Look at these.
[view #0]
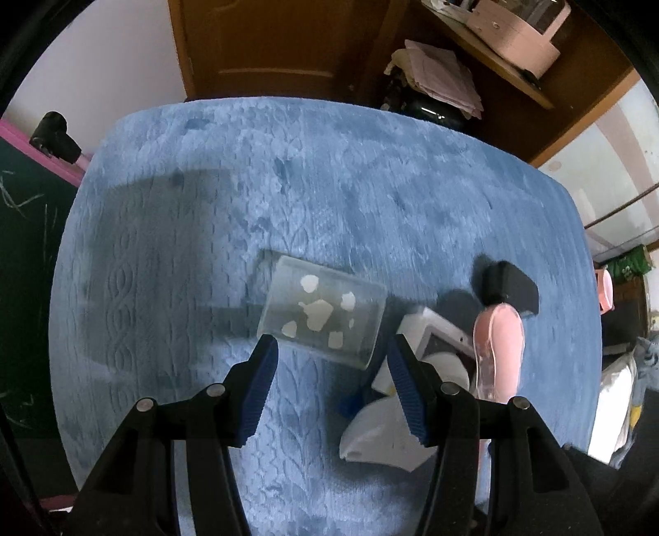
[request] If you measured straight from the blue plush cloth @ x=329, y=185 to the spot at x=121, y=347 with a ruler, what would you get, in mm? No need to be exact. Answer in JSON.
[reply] {"estimate_mm": 185}
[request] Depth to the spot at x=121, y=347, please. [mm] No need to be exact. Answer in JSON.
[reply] {"estimate_mm": 120}
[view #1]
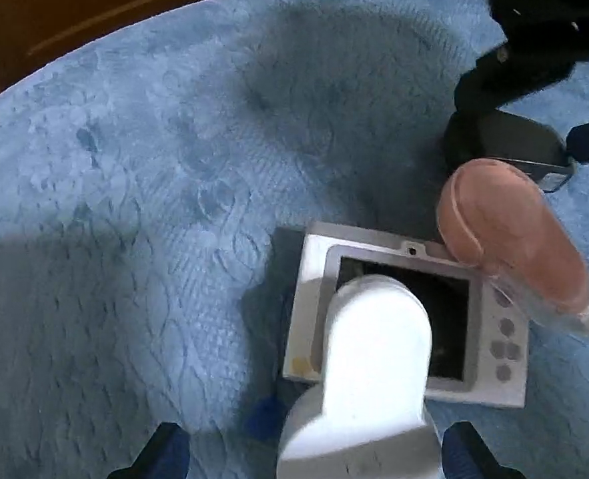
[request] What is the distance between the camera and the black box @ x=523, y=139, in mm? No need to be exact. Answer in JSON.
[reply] {"estimate_mm": 159}
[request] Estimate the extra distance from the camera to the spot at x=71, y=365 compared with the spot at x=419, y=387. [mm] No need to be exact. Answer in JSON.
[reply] {"estimate_mm": 44}
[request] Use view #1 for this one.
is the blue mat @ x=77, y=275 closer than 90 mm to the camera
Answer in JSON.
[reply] {"estimate": false}
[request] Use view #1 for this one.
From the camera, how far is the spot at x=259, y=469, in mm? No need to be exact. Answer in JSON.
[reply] {"estimate_mm": 131}
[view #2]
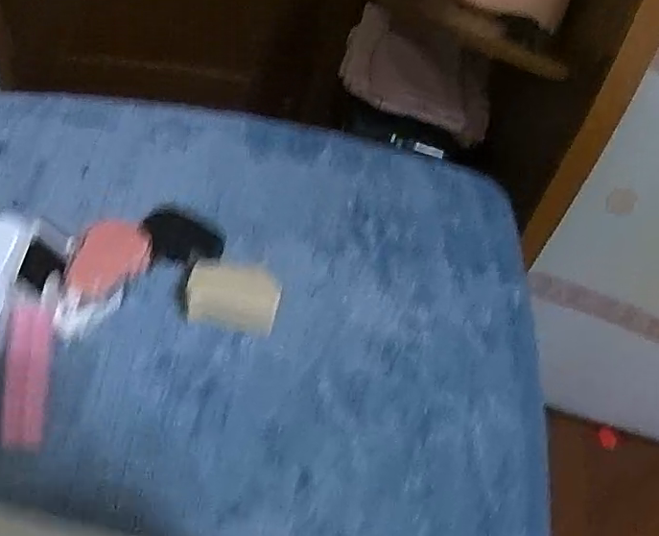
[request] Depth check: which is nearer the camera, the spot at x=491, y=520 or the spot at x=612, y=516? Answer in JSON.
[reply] {"estimate": "spot at x=491, y=520"}
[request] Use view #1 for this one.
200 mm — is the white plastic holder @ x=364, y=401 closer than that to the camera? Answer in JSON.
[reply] {"estimate": true}
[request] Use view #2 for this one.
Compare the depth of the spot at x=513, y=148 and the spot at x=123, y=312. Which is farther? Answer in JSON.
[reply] {"estimate": "spot at x=513, y=148"}
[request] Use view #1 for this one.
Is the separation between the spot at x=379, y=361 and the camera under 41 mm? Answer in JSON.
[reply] {"estimate": false}
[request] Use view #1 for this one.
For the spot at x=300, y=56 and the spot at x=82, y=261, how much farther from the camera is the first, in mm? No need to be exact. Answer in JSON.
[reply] {"estimate_mm": 40}
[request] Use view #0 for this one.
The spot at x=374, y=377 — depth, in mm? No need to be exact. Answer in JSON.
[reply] {"estimate_mm": 146}
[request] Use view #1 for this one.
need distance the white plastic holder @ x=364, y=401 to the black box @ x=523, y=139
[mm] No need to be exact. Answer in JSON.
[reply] {"estimate_mm": 134}
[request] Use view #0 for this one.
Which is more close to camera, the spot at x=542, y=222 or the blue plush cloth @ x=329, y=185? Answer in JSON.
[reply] {"estimate": "blue plush cloth @ x=329, y=185"}
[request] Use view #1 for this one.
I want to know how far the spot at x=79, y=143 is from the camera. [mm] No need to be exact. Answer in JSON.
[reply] {"estimate_mm": 192}
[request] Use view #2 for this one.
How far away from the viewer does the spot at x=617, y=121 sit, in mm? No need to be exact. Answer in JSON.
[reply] {"estimate_mm": 705}
